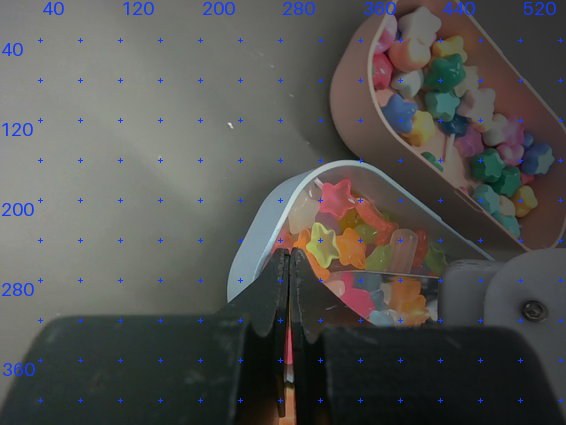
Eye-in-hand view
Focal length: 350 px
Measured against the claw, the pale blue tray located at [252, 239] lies left.
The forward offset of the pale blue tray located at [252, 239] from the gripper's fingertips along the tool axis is 1.3 centimetres.
